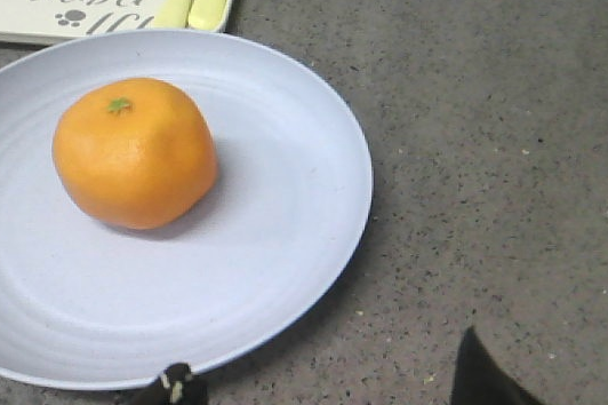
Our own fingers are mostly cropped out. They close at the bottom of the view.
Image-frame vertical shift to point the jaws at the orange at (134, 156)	up
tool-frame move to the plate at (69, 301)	left: 12.0 cm, down: 4.7 cm, forward: 14.1 cm
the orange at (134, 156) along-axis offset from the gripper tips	14.6 cm
